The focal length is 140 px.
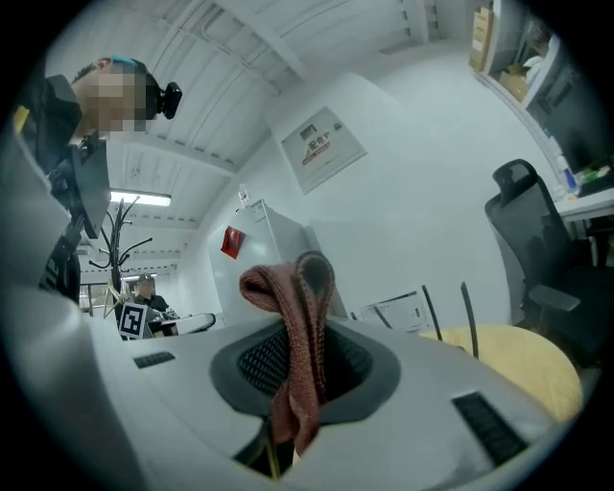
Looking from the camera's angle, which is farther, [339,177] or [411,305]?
[339,177]

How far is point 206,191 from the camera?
2020 millimetres

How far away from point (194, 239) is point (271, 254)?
3.149 meters

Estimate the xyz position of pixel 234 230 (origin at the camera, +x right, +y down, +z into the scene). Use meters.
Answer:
(-0.399, -0.061, 0.731)

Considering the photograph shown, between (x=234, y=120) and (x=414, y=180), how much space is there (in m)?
1.865

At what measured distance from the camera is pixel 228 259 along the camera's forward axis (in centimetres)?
74.2

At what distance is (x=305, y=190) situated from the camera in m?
0.936

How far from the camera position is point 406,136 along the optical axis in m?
0.597

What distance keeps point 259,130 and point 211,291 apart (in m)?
2.637

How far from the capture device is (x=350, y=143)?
0.762 metres

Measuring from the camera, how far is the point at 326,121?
2.758ft

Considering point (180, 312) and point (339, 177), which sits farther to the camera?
point (180, 312)

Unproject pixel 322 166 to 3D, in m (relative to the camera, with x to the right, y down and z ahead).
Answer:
(0.094, -0.485, 0.862)

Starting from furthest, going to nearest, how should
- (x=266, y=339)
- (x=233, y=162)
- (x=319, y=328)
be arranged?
(x=233, y=162) > (x=319, y=328) > (x=266, y=339)

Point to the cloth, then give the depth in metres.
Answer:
(295, 330), 0.082 metres

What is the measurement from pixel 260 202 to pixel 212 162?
1.529 m

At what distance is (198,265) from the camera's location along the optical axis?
2580 millimetres

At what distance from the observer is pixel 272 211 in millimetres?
760
